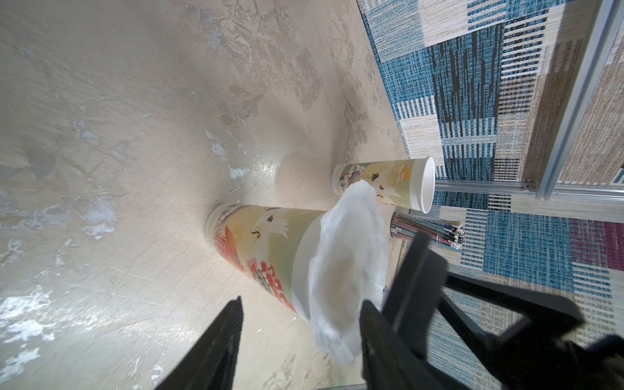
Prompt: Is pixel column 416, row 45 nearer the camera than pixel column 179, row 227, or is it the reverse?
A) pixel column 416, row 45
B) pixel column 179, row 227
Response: B

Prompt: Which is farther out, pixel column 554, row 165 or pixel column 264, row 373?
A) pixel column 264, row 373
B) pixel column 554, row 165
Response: B

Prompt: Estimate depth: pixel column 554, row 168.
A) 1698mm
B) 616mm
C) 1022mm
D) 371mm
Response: B

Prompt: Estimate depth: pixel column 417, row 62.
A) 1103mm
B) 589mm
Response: B

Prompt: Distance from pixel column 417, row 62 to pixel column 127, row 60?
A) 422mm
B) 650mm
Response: B

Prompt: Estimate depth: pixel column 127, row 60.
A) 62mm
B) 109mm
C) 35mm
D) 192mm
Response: D

